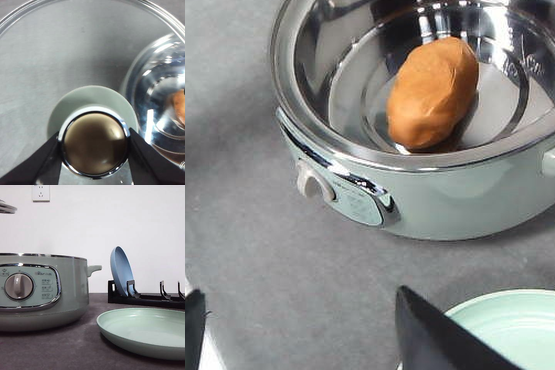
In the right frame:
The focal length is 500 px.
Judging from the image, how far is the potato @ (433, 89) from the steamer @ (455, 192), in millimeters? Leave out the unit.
84
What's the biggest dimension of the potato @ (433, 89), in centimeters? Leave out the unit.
8.9
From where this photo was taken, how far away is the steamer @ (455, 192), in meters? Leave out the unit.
0.315
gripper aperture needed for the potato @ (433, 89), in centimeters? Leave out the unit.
6.0
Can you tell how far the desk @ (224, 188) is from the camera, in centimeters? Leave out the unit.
50.1
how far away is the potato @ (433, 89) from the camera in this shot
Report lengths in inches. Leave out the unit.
14.0
